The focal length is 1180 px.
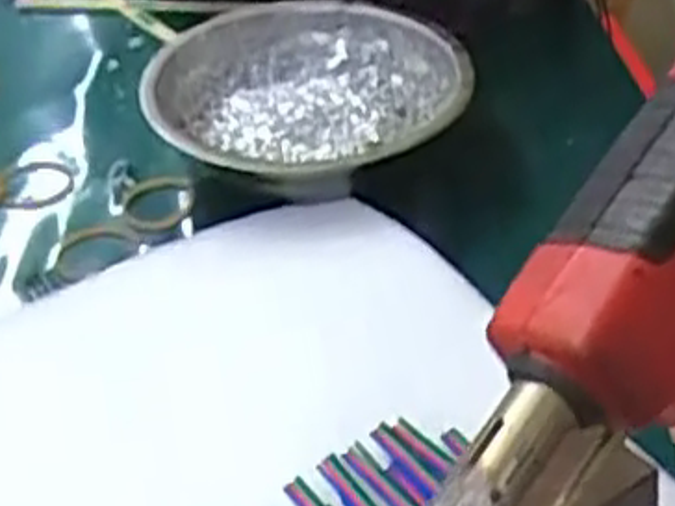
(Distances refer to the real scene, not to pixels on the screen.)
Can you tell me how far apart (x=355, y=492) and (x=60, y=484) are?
0.131 m

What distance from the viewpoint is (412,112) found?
0.471 metres

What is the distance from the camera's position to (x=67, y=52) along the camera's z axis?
2.085 ft

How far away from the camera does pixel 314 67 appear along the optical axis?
501 mm

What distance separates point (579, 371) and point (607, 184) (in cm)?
3.8

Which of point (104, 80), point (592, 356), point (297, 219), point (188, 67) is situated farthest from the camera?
point (104, 80)

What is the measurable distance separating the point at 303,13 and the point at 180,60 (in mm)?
65

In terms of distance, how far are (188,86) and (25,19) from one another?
18.0 centimetres

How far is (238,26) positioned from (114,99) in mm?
76

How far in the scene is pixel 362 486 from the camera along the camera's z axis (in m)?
0.333

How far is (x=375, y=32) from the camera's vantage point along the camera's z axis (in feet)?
1.645

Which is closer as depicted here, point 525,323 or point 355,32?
point 525,323

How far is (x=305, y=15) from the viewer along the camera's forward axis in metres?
0.514

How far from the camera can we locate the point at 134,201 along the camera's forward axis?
0.473 meters

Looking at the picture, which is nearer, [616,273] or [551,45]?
[616,273]

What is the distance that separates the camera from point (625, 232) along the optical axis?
206mm

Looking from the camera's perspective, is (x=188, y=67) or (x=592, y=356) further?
(x=188, y=67)

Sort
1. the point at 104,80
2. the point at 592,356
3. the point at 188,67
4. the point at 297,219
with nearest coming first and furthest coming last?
1. the point at 592,356
2. the point at 297,219
3. the point at 188,67
4. the point at 104,80

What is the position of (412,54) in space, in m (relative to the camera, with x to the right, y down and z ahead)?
(0.031, -0.083, 0.491)

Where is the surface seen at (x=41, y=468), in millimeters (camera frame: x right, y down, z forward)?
(-103, 75, 408)

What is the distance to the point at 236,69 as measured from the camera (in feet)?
1.643

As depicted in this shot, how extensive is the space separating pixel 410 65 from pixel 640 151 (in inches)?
11.07

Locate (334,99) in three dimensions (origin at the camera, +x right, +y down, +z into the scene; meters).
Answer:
(-0.001, -0.062, 0.473)
